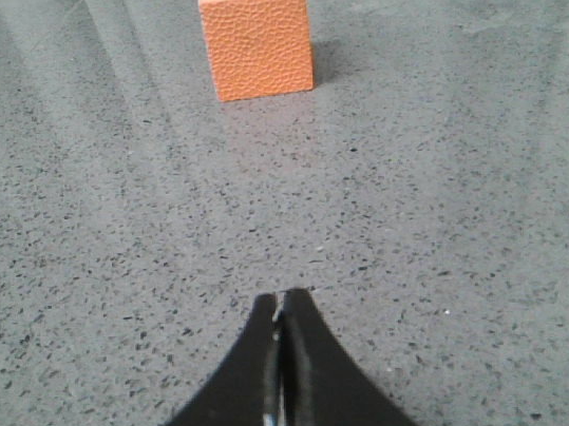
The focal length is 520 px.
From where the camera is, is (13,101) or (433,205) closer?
(433,205)

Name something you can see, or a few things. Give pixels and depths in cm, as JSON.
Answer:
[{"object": "orange cube", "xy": [254, 28], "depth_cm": 28.9}]

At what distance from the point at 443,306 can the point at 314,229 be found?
0.199 ft

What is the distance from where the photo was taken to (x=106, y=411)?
16.0cm

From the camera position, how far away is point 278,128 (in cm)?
28.4

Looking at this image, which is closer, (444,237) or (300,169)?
(444,237)

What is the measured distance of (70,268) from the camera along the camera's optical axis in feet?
0.692

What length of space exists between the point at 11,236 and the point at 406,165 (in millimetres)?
182

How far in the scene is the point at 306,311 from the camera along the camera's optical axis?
0.102 m

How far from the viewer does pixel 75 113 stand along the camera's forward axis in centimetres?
32.5

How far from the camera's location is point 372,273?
0.192 m

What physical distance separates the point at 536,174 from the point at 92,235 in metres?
0.194

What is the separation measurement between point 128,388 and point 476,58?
0.278m

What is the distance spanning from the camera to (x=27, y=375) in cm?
17.3

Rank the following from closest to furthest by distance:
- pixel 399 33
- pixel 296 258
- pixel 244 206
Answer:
pixel 296 258 < pixel 244 206 < pixel 399 33

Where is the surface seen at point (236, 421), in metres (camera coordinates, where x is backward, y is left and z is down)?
(-0.068, 0.006, 0.027)

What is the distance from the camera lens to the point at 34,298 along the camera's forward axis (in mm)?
200

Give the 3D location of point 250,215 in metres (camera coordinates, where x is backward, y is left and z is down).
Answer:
(-0.225, 0.015, 0.001)
